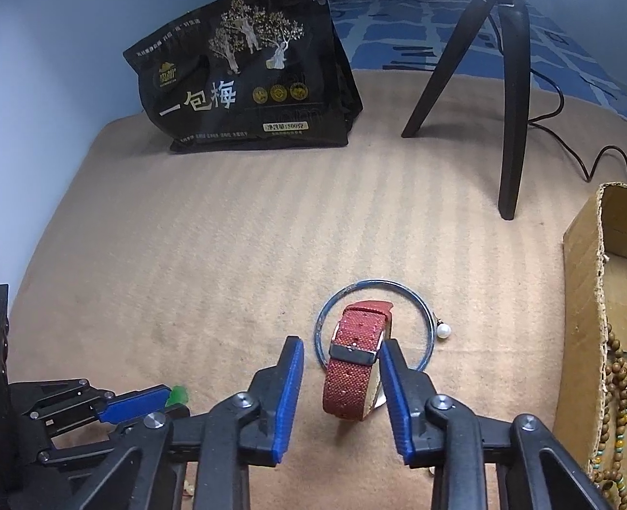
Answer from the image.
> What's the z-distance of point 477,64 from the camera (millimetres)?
About 325 millimetres.
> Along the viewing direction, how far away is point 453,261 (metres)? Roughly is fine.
About 0.18 metres.
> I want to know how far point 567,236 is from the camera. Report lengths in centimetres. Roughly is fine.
About 15 centimetres.
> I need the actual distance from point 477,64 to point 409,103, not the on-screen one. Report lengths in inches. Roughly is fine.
About 8 inches.
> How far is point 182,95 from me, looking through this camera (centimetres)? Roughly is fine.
About 27 centimetres.
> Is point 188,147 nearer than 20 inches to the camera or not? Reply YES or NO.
YES.
